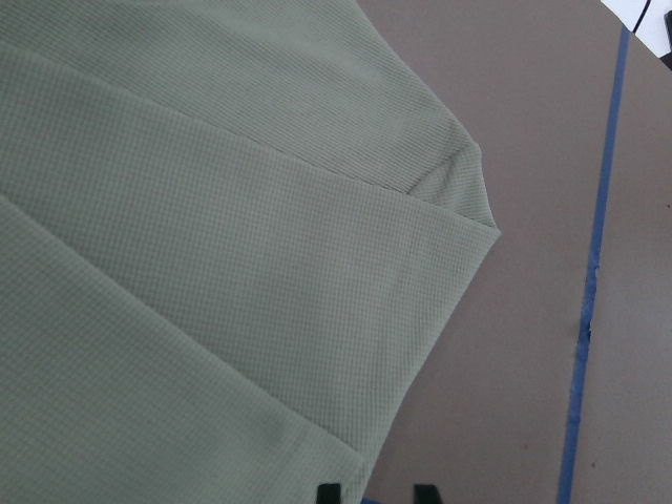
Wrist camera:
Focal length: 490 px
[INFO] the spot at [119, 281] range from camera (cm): 17.7
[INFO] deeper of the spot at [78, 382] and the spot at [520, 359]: spot at [520, 359]
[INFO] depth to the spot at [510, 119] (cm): 30.7
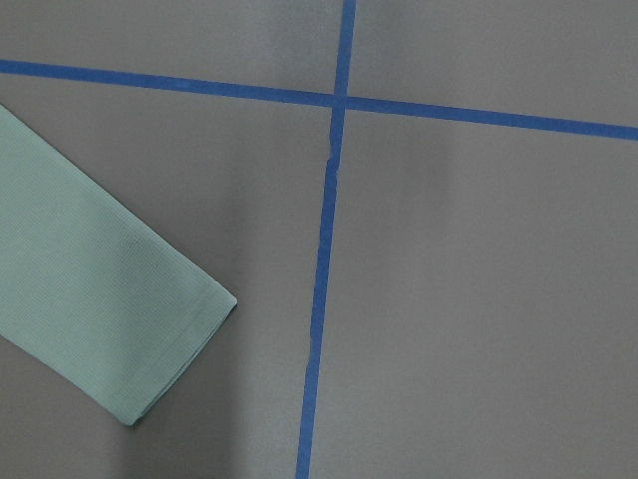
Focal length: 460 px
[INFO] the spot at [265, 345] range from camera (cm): 35.1
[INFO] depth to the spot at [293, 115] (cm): 35.3
